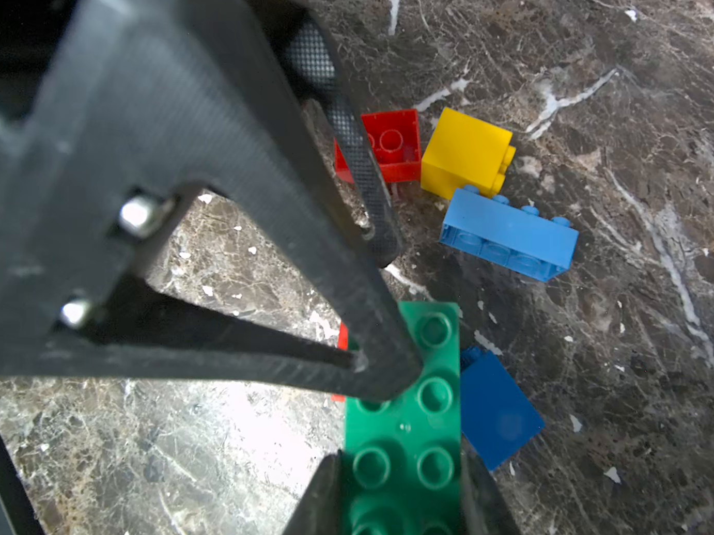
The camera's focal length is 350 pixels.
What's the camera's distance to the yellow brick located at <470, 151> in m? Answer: 0.180 m.
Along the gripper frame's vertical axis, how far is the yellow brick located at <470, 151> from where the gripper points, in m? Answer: Up: 0.060 m.
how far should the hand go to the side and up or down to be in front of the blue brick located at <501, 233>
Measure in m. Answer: Right: 0.051 m, up: 0.028 m.
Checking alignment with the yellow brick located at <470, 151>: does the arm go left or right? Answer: Right.
